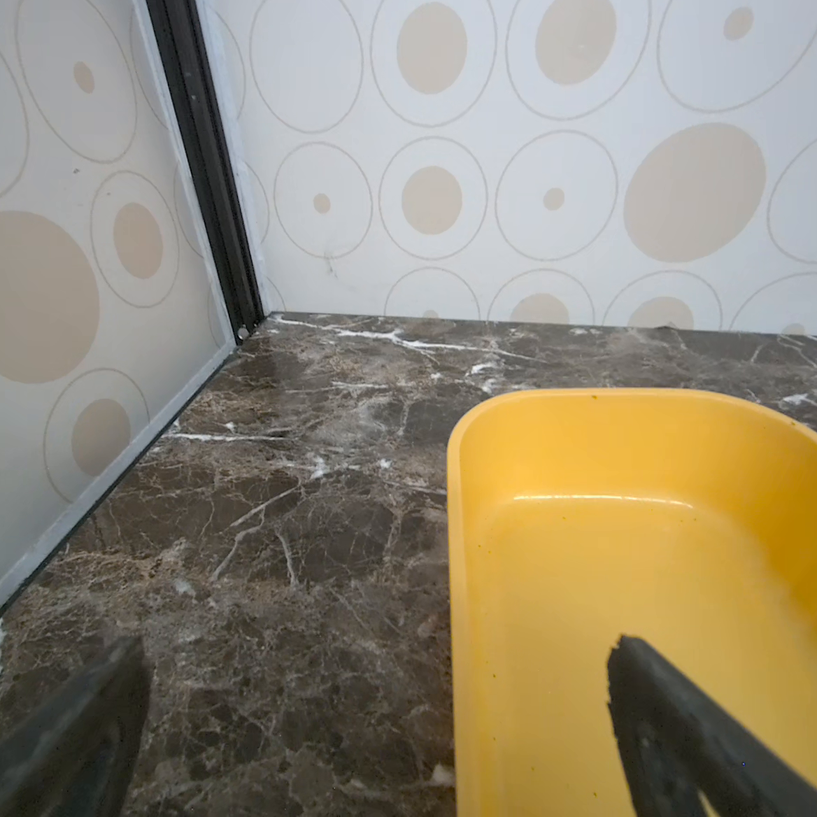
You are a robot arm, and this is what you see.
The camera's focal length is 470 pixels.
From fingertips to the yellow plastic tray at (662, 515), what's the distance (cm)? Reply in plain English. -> Straight-line range from the fingertips to the yellow plastic tray at (662, 515): 21.5 centimetres.
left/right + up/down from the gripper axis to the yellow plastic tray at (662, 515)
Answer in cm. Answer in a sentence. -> Aligning the claw with the yellow plastic tray at (662, 515) in the gripper's frame takes 15.1 centimetres to the right and 7.6 centimetres down.
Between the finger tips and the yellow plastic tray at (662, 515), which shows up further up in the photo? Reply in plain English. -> In the photo, the yellow plastic tray at (662, 515) appears further up.
